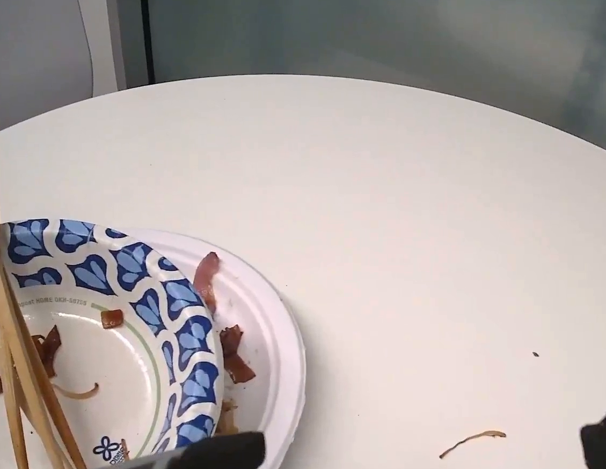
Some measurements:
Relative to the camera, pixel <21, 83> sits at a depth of 97 cm.
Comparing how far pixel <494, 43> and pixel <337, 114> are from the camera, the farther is pixel <494, 43>.
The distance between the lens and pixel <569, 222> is 48 cm.
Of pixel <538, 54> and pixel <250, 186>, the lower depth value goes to pixel <250, 186>.
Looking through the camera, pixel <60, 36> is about 99 cm away.
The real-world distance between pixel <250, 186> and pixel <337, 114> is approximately 18 cm.
